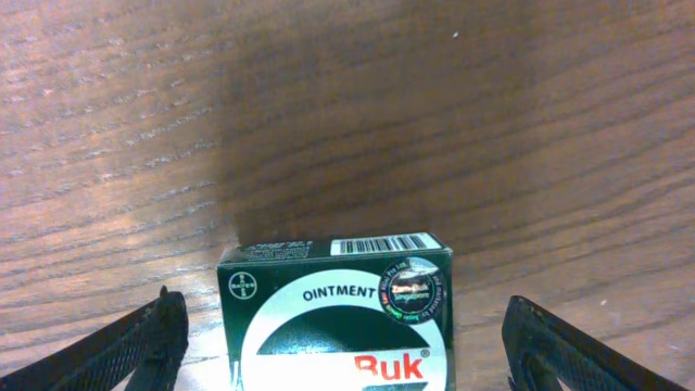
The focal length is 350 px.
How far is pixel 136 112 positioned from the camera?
11.3cm

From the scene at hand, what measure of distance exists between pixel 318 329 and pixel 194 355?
2.28 inches

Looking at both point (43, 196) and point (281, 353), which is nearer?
point (281, 353)

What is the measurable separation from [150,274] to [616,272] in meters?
0.157

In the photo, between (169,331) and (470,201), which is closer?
(169,331)

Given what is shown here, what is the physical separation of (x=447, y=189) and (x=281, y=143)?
0.056 metres

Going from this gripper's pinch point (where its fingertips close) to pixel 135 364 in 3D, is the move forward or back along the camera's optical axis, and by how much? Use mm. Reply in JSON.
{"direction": "back", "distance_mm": 22}

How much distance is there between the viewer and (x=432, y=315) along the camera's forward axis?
3.62 inches

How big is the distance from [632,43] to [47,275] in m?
0.206

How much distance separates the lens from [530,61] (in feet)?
0.361

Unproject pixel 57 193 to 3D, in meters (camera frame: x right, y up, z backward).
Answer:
(-0.096, 0.000, -0.117)

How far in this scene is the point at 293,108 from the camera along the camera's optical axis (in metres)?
0.113

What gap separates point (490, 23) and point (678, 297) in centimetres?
11.1

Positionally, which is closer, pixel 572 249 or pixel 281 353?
pixel 281 353

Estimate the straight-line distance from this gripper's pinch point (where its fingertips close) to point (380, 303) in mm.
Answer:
12

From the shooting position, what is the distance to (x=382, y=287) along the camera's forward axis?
0.091m

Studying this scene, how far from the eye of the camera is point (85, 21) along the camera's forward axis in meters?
0.110

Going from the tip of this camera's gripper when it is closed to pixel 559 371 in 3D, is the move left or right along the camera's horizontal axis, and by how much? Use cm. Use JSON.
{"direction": "right", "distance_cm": 4.5}

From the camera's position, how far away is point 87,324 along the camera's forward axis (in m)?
0.121

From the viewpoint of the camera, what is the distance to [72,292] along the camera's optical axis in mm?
120

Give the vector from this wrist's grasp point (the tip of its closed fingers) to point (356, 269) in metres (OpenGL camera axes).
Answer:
(0.003, 0.015, 0.004)

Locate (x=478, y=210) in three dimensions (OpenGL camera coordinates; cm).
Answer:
(4.4, -0.5, -11.5)

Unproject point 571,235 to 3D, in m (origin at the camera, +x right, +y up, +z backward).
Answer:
(0.075, -0.014, -0.116)

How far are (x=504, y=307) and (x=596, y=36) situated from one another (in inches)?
3.61

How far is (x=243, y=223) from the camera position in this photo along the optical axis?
0.117m
